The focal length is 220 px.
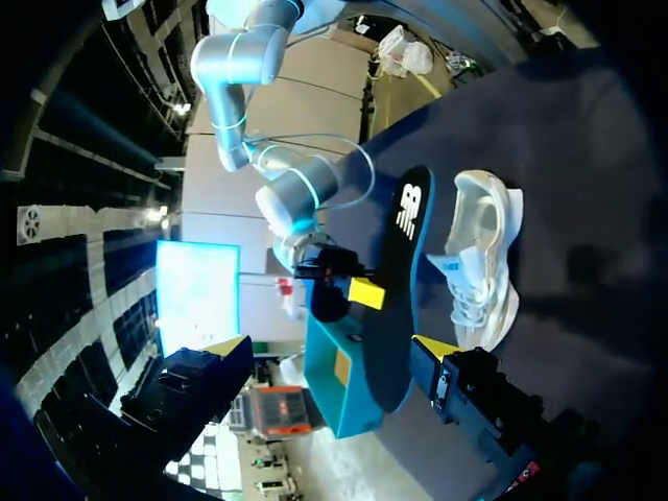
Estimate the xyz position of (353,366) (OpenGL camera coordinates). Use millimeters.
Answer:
(47, -250, -452)

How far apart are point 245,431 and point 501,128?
3.588 meters

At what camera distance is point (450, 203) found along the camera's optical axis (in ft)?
1.307

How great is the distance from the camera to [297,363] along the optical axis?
218.5 cm

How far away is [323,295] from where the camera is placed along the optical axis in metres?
0.311

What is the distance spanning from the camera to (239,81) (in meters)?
0.314

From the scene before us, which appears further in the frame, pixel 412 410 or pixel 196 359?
pixel 412 410

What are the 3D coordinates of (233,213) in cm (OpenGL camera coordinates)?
(-99.9, 42.6, -204.1)

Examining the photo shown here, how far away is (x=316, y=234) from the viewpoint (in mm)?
391

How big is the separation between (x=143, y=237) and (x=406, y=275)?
6.742 metres

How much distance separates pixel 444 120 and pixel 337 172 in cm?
29.0

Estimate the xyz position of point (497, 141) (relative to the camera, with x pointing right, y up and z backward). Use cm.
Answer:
(29.8, 20.7, -27.5)

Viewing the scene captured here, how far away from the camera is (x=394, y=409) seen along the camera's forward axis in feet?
0.592

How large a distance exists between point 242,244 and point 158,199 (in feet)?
15.141

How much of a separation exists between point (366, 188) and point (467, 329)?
572 mm

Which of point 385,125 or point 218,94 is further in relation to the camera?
point 385,125

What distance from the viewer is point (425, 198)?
0.597 feet

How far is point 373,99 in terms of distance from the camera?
7.065ft

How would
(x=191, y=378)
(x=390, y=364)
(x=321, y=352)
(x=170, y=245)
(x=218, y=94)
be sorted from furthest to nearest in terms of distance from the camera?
(x=170, y=245) > (x=321, y=352) > (x=218, y=94) > (x=390, y=364) > (x=191, y=378)

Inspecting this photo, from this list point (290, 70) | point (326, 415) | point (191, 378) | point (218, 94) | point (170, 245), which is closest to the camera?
point (191, 378)

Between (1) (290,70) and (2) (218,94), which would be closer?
(2) (218,94)

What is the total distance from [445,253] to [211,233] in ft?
7.160

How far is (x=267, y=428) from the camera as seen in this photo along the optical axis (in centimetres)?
218.4
